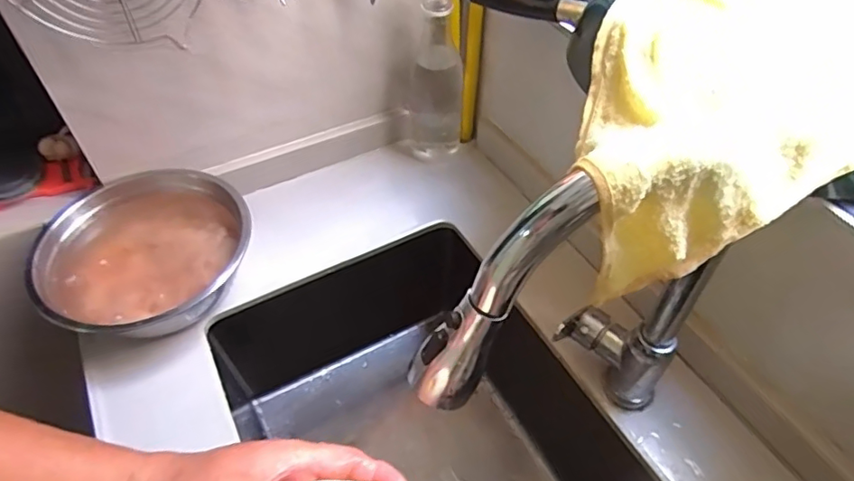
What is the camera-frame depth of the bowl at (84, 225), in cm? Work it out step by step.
Opposite edges: (30, 252), (246, 252)
Real size across the line of sight ≈ 25.8 cm
Apparent size = 246 − 30 = 216 px
Focal length ≈ 550 px
Distance = focal length × real size ÷ apparent size = 550 × 25.8 ÷ 216 = 65.7 cm
